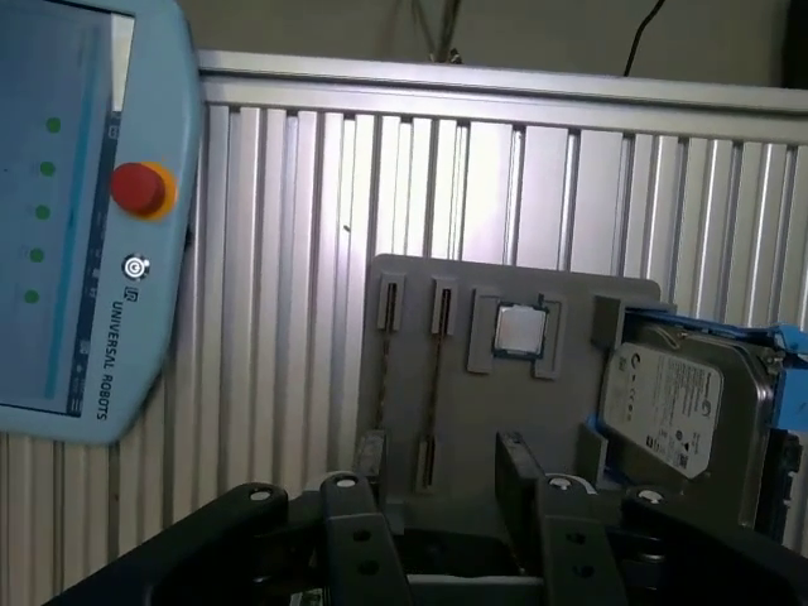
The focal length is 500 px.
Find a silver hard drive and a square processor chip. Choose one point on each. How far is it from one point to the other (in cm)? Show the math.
Silver hard drive: at (682, 404), depth ≈ 26.3 cm
Square processor chip: at (518, 328), depth ≈ 34.1 cm
Offset across the image ≈ 7.9 cm
Depth offset = 34.1 − 26.3 = 7.8 cm
Distance = √(offset across the image² + depth offset²) = √(7.9² + 7.8²) = 11.1 cm
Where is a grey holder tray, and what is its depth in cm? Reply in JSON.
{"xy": [556, 284], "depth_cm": 35.0}
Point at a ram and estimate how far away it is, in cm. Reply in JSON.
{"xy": [436, 385], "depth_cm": 35.1}
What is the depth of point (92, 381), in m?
0.32
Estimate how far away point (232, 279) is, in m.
0.35
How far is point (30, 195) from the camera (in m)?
0.32
